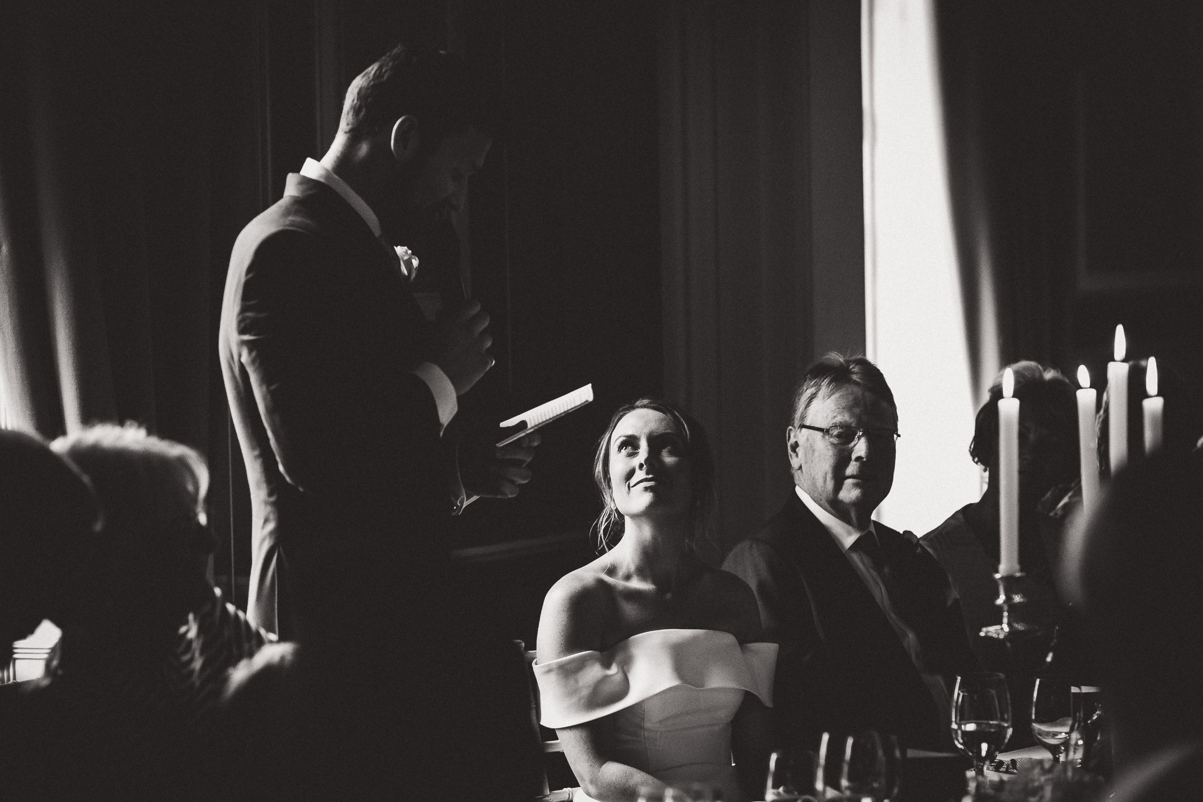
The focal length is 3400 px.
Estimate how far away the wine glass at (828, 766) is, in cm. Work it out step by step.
Edge pixels: (826, 732), (824, 801)
Real size ≈ 10.1 cm
Size in pixels = √((826 - 824)² + (801 - 732)²) = 69 px
Depth = focal length · real size / size in pixels = 3400 · 10.1 / 69 = 497.7 cm
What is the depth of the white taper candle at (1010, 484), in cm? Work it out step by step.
Edge pixels: (1009, 367), (1009, 575)
Real size ≈ 29.3 cm
Size in pixels = 575 - 367 = 208 px
Depth = focal length · real size / size in pixels = 3400 · 29.3 / 208 = 478.9 cm
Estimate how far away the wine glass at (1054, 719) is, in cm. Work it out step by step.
Edge pixels: (1054, 678), (1054, 761)
Real size ≈ 12.9 cm
Size in pixels = 761 - 678 = 83 px
Depth = focal length · real size / size in pixels = 3400 · 12.9 / 83 = 528.4 cm
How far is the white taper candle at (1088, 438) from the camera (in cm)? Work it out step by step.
Edge pixels: (1083, 364), (1090, 509)
Real size ≈ 20.8 cm
Size in pixels = √((1090 - 1083)² + (509 - 364)²) = 145 px
Depth = focal length · real size / size in pixels = 3400 · 20.8 / 145 = 487.7 cm
